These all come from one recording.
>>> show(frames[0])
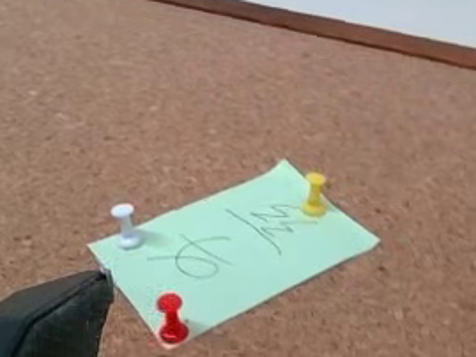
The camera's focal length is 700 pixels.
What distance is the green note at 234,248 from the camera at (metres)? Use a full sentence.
Looking through the camera, the green note at 234,248 is about 0.212 m away.
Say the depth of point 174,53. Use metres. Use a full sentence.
From the viewpoint of this photo, point 174,53 is 0.325 m away.
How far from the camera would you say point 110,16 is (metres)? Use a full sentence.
The scene depth at point 110,16 is 0.361 m.
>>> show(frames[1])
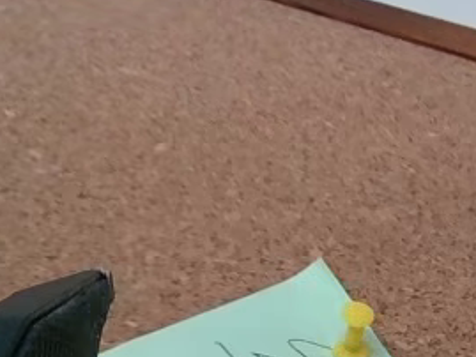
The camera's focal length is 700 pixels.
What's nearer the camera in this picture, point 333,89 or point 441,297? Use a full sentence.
Of point 333,89 and point 441,297, the lower depth value goes to point 441,297.
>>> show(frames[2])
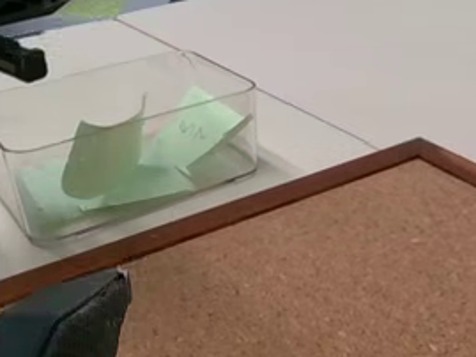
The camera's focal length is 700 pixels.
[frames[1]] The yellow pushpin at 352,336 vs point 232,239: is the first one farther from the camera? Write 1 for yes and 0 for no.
0
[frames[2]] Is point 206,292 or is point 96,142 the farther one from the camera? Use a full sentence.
As for point 206,292 and point 96,142, the farther away is point 96,142.
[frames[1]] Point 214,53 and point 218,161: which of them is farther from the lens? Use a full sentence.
In terms of distance to the camera, between point 214,53 and point 218,161 the larger belongs to point 214,53.
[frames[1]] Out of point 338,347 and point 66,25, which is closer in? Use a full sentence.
Looking at point 338,347 and point 66,25, what sits nearer the lens is point 338,347.
